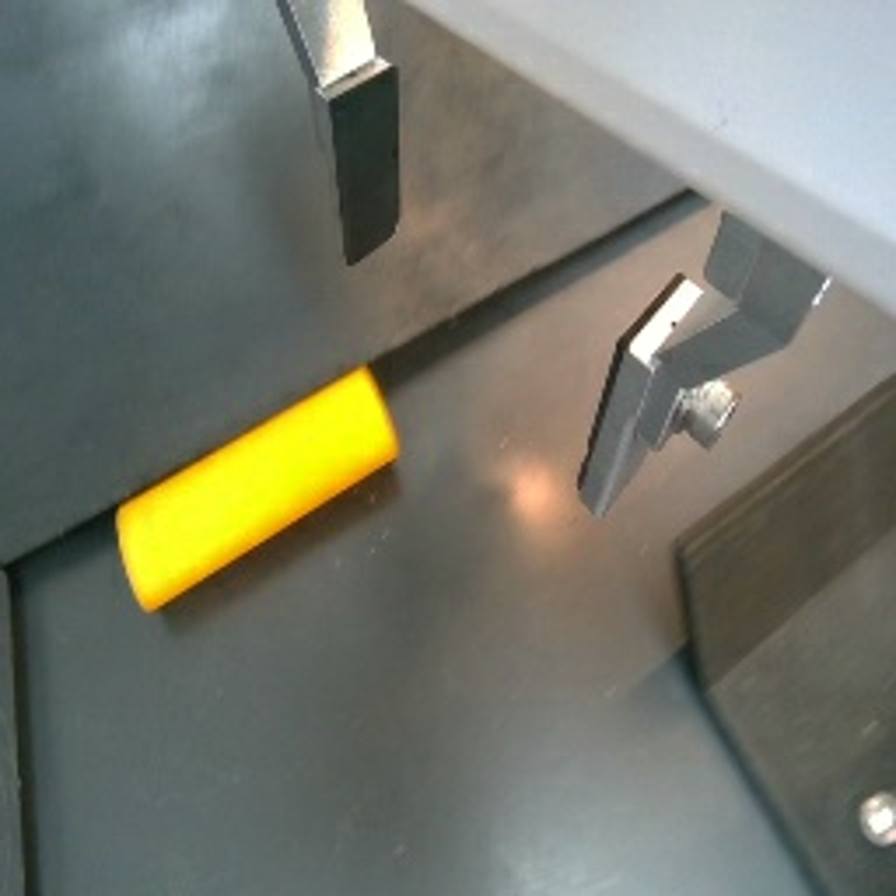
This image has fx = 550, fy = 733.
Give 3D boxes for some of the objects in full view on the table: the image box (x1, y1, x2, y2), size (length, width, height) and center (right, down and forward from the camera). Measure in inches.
- yellow cylinder: [116, 368, 399, 612], [3.9, 1.1, 0.9], [-2.7, 0.5, 8.1] in

